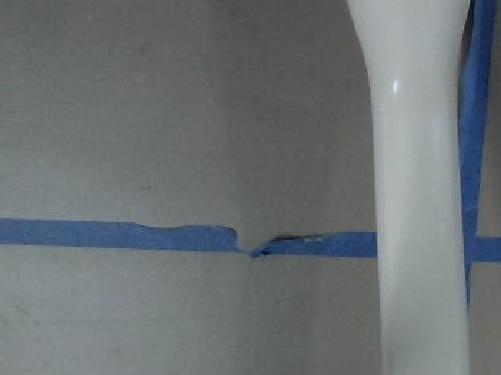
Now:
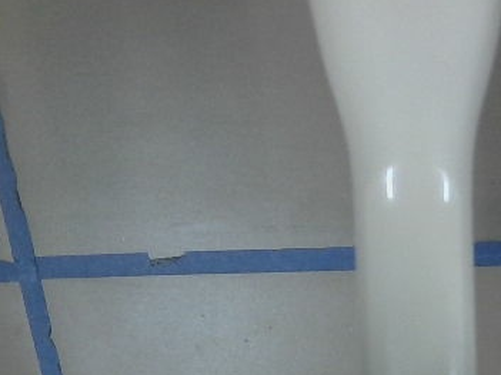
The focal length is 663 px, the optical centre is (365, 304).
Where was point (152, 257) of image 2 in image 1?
out of view
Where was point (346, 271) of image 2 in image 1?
out of view
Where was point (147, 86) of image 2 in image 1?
out of view
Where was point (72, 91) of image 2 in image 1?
out of view
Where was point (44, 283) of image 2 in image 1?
out of view
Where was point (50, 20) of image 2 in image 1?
out of view
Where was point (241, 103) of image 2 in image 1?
out of view
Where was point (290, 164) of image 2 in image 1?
out of view
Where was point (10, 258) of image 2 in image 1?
out of view
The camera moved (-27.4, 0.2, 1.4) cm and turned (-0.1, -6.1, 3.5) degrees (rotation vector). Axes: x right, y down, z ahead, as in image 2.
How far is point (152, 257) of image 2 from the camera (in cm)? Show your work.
In image 1: out of view, so can't triangulate
Depth ≈ 27.3 cm
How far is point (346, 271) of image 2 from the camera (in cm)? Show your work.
In image 1: out of view, so can't triangulate
Depth ≈ 26.8 cm
